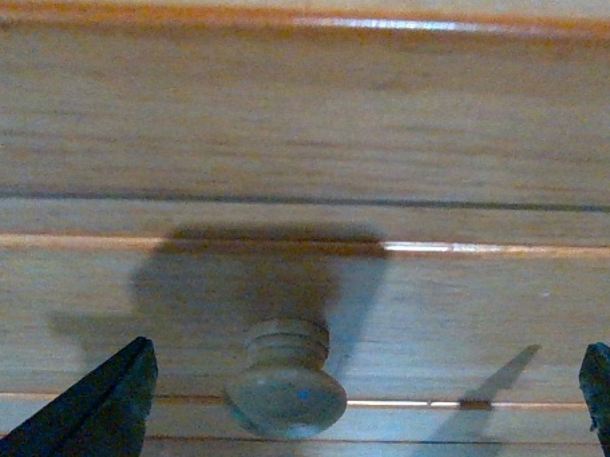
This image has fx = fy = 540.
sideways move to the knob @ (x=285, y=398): Left by 1.5 cm.
